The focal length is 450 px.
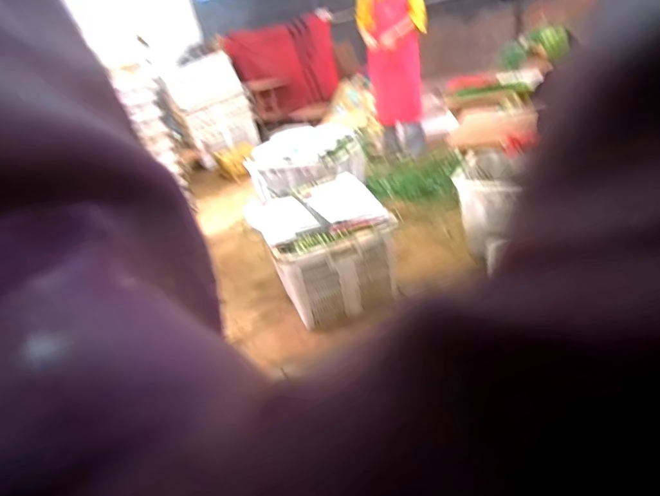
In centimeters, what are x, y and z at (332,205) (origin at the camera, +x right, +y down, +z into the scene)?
(1.2, -17.0, 178.9)

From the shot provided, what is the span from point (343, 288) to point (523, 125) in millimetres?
1498

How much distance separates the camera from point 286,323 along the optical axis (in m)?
1.788

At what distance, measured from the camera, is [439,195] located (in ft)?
8.575

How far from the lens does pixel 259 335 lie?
1746mm

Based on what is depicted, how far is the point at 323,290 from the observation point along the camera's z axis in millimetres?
1639

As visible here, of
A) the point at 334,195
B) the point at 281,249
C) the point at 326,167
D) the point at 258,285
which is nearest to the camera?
the point at 281,249

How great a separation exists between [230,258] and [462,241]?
46.07 inches

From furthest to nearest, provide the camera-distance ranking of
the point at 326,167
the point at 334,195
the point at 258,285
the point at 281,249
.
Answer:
the point at 326,167
the point at 258,285
the point at 334,195
the point at 281,249

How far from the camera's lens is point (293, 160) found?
263.5cm

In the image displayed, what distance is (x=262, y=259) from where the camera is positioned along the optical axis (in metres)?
2.355

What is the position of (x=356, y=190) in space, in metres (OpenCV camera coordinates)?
(0.107, -0.235, 1.852)

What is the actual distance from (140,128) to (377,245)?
132.1 centimetres

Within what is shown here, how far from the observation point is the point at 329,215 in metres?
1.721

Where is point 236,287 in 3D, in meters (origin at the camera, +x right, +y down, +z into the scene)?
(-0.465, 0.197, 2.233)

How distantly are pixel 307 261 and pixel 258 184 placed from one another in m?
1.247

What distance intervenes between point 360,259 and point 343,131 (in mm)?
1354

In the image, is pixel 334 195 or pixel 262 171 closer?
pixel 334 195

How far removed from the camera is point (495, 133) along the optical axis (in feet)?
7.868

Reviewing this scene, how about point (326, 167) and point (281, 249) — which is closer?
point (281, 249)

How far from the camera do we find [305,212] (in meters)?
1.781

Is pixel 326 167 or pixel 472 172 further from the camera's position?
pixel 326 167

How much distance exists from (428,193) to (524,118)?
25.30 inches
